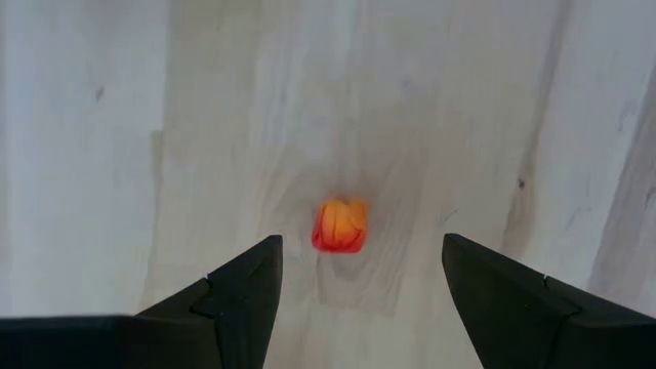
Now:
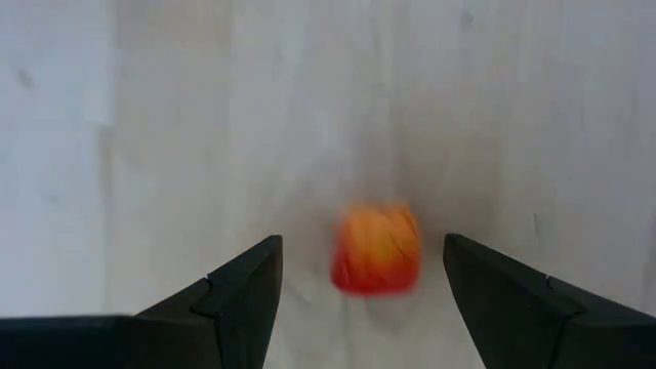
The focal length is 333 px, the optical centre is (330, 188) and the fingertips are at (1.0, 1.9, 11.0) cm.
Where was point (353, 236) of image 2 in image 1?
[325, 216]
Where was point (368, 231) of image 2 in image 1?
[336, 213]
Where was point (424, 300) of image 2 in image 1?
[369, 258]
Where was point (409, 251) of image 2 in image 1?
[361, 228]
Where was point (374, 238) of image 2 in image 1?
[339, 218]
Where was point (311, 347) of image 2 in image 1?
[295, 284]
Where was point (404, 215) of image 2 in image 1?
[360, 206]
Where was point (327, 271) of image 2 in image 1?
[308, 236]
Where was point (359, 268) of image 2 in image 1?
[328, 235]
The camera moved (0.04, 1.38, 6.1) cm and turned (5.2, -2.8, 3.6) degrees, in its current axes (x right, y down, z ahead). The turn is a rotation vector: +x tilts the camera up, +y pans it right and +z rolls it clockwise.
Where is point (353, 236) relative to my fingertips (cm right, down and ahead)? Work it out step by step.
Same point in image 1: (325, 216)
Lens distortion: small
With the camera's turn undone = (325, 216) rotated by (-5.2, 2.8, -3.6) degrees = (344, 247)
Disparity in y = 247 - 236 = 11 px
Pixels from centre = 247 - 188 = 59 px
Depth = (focal length * move down - pixels from centre * move ahead) / disparity = (333 * 1.38 - 59 * 6.1) / 11 = (459.54 - 359.9) / 11 = 99.64 / 11 = 9.1 cm
Right of the camera = (x - centre x) * depth / focal length = (353 - 330) * 9.1 / 333 = 0.6 cm
Down from the camera = (y - centre y) * depth / focal length = (236 - 188) * 9.1 / 333 = 1.3 cm
From the fingertips = (right, down, depth) - fingertips = (0.6, 1.3, 9.1) - (1.0, 1.9, 11.0) = (-0.4, -0.6, -1.9) cm
Between the fingers? maybe
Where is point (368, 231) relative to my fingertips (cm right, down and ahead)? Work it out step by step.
Same point in image 1: (336, 213)
Lens distortion: small
With the camera's turn undone = (336, 213) rotated by (-5.2, 2.8, -3.6) degrees = (355, 243)
Disparity in x = 355 - 368 = -13 px
Pixels from centre = 355 - 330 = 25 px
Depth = (focal length * move right - pixels from centre * move ahead) / disparity = (333 * 0.04 - 25 * 6.1) / (-13) = (13.32 - 152.5) / (-13) = -139.18 / (-13) = 10.7 cm
Right of the camera = (x - centre x) * depth / focal length = (368 - 330) * 10.7 / 333 = 1.2 cm
Down from the camera = (y - centre y) * depth / focal length = (231 - 188) * 10.7 / 333 = 1.4 cm
From the fingertips = (right, down, depth) - fingertips = (1.2, 1.4, 10.7) - (1.0, 1.9, 11.0) = (0.2, -0.5, -0.3) cm
Between the fingers? yes
